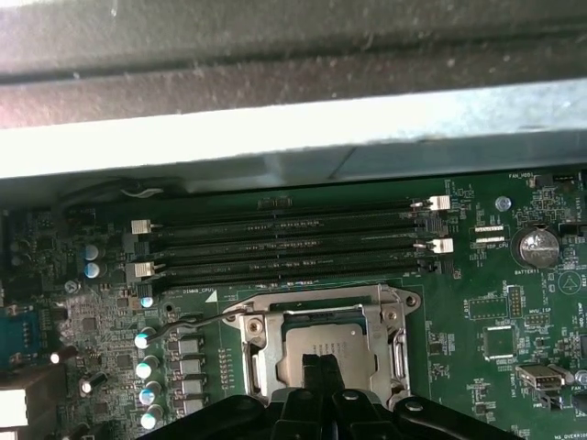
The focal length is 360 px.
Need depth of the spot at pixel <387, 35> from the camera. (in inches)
~1.5 inches
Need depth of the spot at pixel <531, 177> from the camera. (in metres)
~0.189 metres
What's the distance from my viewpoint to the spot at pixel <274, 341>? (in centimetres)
~18.0 centimetres
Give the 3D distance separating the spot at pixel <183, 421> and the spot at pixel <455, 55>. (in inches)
~3.9 inches
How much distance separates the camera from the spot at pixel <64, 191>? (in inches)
~5.7 inches
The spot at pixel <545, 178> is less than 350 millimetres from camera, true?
yep
